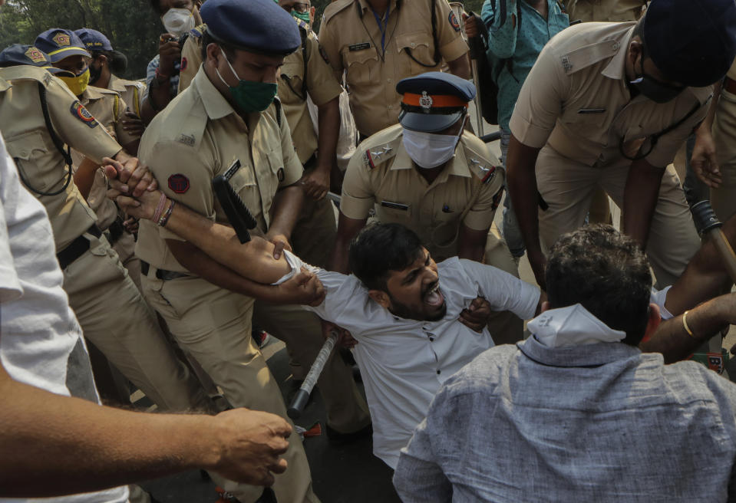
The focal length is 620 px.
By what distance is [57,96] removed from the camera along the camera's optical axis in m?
2.63

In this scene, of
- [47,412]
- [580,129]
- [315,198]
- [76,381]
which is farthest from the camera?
[315,198]

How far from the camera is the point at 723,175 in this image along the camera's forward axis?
10.9ft

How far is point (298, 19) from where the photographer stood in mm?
3807

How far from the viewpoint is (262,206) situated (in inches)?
108

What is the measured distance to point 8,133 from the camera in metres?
2.56

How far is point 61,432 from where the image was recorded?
941mm

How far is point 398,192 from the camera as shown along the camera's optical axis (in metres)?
2.92

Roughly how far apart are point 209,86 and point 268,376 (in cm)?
122

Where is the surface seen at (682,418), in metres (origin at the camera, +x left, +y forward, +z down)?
(-0.59, 1.17, 0.31)

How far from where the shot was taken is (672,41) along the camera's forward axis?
218 cm

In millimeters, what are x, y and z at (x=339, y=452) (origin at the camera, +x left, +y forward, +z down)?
(139, 3041, 988)

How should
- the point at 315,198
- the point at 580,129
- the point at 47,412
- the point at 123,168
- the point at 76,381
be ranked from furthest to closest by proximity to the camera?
1. the point at 315,198
2. the point at 580,129
3. the point at 123,168
4. the point at 76,381
5. the point at 47,412

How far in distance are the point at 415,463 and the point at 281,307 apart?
1571 millimetres

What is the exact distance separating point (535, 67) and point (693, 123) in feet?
2.39

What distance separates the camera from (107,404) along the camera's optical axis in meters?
1.88

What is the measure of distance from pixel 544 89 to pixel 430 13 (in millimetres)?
1264

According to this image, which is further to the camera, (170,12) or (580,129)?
(170,12)

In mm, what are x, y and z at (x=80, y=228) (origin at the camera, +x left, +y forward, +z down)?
(1269, 2732, -103)

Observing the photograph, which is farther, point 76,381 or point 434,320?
point 434,320

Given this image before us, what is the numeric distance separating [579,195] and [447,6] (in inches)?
54.9

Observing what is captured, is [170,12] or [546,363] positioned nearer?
[546,363]

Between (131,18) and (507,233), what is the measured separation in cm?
1978
